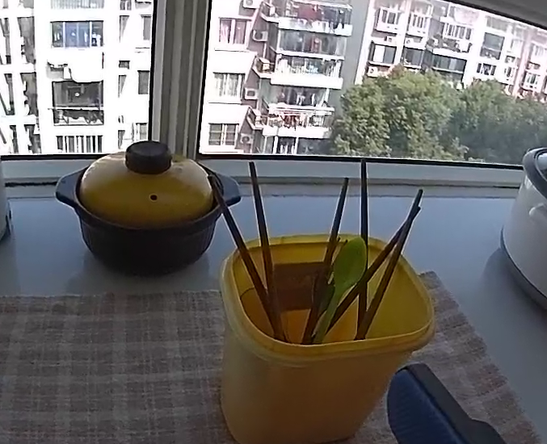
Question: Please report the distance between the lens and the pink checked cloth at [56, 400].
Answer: ~14.5 inches.

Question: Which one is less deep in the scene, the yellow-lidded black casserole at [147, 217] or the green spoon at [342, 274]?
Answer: The green spoon.

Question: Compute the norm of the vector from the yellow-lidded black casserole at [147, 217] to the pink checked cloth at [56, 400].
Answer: ~7.8 inches.

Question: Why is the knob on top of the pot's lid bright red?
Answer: The knob on the pot's lid is not red; it is black or very dark.

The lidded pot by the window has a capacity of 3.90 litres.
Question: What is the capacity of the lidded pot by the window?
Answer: The lidded pot has a capacity of 3.90 litres.

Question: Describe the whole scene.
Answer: A yellow plastic container holding chopsticks and a green spoon stands on a cloth on a counter by a window. Behind it is a dark pot with a lid, and a white appliance or vessel is partly visible at the right. Outside the window are apartment buildings and green trees.

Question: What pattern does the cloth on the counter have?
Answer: The cloth has a checked, plaid-like pattern.

